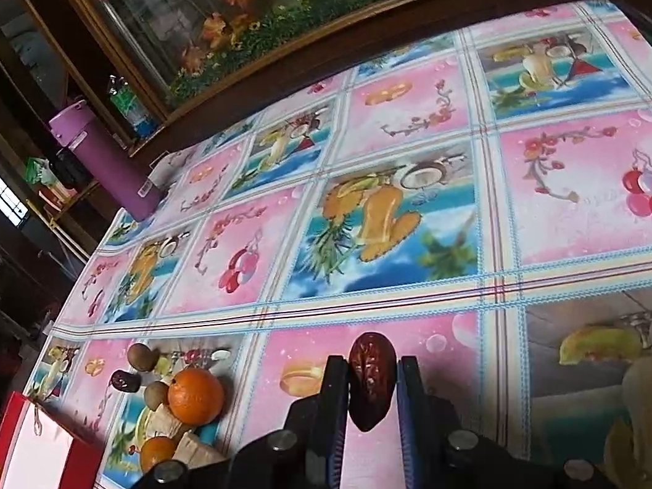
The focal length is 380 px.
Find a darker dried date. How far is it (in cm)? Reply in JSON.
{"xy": [374, 357], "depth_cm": 11.9}
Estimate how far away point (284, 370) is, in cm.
20.1
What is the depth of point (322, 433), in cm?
8.1
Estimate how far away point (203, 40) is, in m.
1.065
